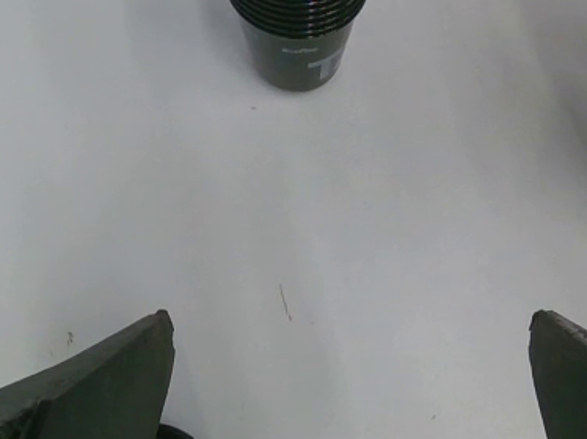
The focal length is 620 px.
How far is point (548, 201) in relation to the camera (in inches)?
17.00

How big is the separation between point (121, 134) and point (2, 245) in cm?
10.8

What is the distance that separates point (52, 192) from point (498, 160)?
315mm

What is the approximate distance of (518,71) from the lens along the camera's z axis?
1.524ft

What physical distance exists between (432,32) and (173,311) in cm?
28.5

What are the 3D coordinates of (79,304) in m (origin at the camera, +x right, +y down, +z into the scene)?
(-0.139, 0.056, 0.412)

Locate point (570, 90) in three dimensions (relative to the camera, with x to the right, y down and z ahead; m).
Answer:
(0.214, -0.100, 0.460)

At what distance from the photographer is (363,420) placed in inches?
15.23

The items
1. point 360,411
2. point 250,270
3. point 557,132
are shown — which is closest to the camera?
point 360,411

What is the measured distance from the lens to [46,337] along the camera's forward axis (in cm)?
40.6

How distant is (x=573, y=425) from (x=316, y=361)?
0.967ft

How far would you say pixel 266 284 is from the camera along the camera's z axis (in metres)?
0.41

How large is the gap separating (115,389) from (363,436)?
299 millimetres

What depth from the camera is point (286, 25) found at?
0.36m

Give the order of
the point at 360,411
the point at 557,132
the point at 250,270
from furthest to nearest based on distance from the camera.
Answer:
the point at 557,132
the point at 250,270
the point at 360,411

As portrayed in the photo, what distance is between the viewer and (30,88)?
460mm

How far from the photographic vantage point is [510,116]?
17.82 inches

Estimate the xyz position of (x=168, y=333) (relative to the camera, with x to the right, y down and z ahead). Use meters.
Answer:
(-0.030, 0.028, 0.153)

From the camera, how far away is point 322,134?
448 millimetres

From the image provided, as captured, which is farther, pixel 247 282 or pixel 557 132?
pixel 557 132

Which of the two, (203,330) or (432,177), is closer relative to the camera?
(203,330)

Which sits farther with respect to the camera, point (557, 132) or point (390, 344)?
point (557, 132)

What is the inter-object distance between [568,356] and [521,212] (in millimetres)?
334
